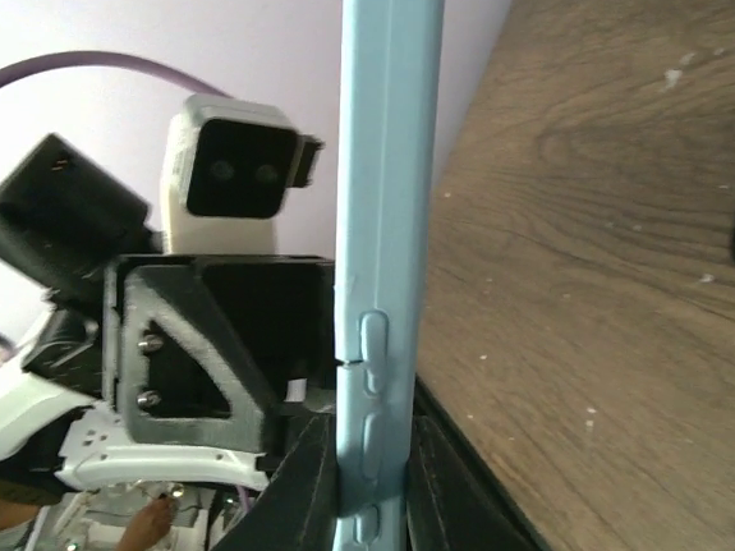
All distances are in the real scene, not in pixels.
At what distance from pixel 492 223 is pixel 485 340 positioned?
13.1 centimetres

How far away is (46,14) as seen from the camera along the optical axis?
0.590 m

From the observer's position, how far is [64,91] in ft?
2.014

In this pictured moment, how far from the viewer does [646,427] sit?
292 millimetres

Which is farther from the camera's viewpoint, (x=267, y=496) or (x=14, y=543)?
(x=14, y=543)

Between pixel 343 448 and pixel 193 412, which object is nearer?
pixel 343 448

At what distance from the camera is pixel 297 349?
0.228 m

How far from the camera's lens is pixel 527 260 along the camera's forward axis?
1.480ft

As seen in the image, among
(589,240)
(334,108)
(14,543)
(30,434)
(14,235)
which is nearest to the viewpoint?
(14,235)

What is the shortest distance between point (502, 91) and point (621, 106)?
0.747 ft

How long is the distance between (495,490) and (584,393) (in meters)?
0.114

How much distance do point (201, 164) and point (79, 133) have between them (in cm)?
56.3

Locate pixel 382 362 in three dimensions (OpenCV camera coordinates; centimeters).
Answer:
(0.2, 1.1, 6.6)

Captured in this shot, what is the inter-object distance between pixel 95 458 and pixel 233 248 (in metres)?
0.350

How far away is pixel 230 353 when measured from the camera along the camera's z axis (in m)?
0.154

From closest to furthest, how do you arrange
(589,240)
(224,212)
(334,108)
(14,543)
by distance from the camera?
(224,212) < (589,240) < (334,108) < (14,543)

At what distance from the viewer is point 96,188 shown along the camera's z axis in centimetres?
23.7

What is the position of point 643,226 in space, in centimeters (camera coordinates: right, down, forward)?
(18.9, -3.3, 33.9)

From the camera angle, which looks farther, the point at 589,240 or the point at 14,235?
the point at 589,240

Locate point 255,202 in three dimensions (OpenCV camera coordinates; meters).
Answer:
(-0.046, -0.030, 0.203)

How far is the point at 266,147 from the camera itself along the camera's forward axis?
0.192m

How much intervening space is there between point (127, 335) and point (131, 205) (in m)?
0.096

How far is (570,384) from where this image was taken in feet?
1.170
